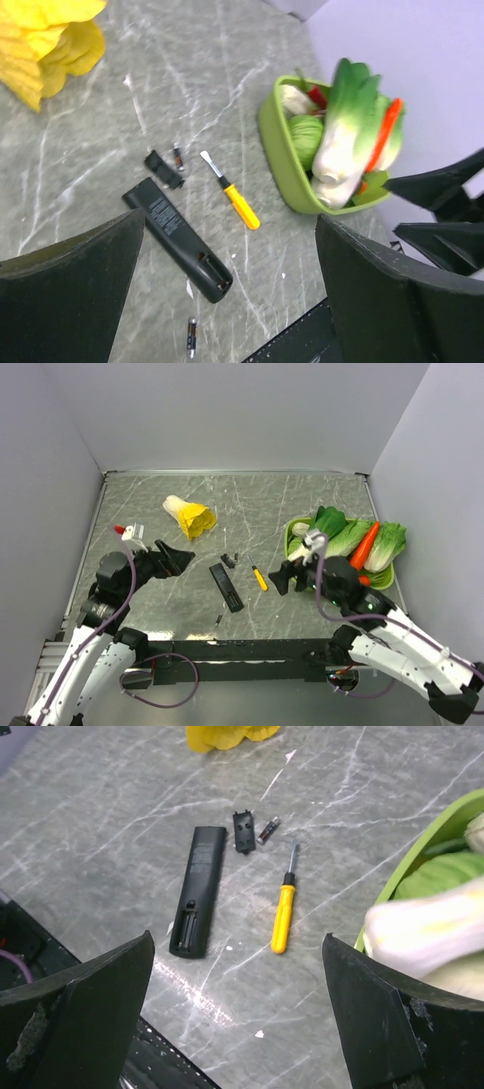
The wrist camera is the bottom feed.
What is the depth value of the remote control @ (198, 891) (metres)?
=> Along the camera's viewing axis, the remote control @ (198, 891) is 0.387 metres out.
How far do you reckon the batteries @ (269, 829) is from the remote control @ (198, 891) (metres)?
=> Between the batteries @ (269, 829) and the remote control @ (198, 891), the distance is 0.127 metres.
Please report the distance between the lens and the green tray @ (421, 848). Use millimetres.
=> The green tray @ (421, 848) has a depth from the camera of 278 millimetres.
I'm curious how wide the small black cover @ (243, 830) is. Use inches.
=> The width across the small black cover @ (243, 830) works out to 1.0 inches.
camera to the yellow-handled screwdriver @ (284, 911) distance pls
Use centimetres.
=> From the viewpoint of this photo, the yellow-handled screwdriver @ (284, 911) is 35.6 centimetres away.
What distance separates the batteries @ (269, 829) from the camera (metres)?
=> From the viewpoint of this photo, the batteries @ (269, 829) is 0.404 metres away.
